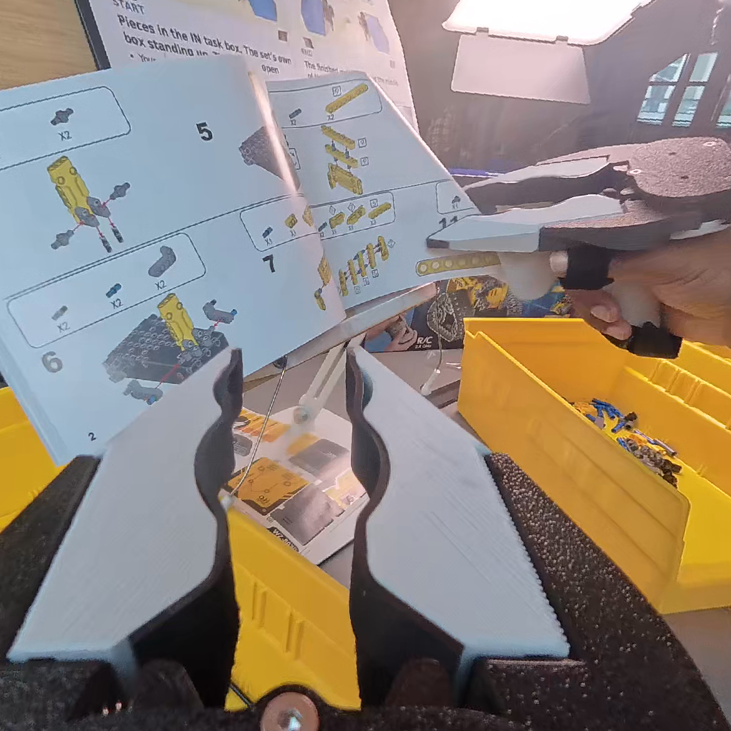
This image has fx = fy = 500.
3D dist pixel (399, 205) to pixel (512, 35): 479 mm
pixel (57, 387) minus pixel (40, 545) depth: 92 mm
deeper of pixel (183, 261) and pixel (399, 205): pixel (399, 205)
estimated depth of pixel (512, 35): 674 mm
depth of pixel (334, 642): 202 mm
range pixel (40, 545) to pixel (183, 261): 141 mm
